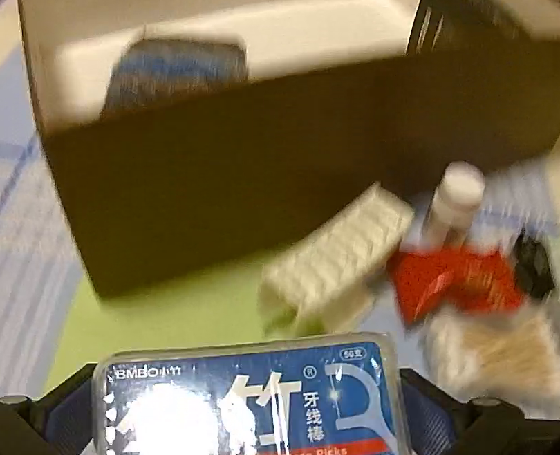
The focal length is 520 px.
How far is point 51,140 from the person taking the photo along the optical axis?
0.538ft

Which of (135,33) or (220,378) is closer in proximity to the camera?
(220,378)

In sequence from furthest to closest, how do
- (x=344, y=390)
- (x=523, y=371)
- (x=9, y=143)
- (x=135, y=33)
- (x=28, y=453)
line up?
(x=135, y=33), (x=9, y=143), (x=523, y=371), (x=344, y=390), (x=28, y=453)

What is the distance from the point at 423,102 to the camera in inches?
9.53

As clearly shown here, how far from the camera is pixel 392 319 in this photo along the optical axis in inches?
10.57

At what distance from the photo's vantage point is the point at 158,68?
33.2 cm

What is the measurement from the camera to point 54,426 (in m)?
0.101

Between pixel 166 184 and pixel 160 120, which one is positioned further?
pixel 166 184

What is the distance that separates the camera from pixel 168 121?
183 millimetres

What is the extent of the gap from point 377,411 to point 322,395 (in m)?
0.015

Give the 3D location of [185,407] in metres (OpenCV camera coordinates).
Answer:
(-0.023, 0.045, 0.121)

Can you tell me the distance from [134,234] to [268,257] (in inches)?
3.40

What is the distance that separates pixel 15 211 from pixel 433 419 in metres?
0.270

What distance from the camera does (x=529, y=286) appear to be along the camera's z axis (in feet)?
0.907

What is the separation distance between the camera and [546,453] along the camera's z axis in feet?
0.276

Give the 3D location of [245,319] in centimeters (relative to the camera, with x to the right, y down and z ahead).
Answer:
(-1.8, 4.7, 25.9)

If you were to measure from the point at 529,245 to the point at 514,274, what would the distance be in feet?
0.066

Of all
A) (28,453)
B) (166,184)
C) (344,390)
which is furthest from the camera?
(166,184)

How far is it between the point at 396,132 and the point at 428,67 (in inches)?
1.59

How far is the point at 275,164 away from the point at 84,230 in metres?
0.088

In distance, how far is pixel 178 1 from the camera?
39.9cm

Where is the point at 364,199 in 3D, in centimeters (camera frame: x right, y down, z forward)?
(4.8, -1.6, 28.8)

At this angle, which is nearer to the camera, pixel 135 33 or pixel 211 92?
pixel 211 92
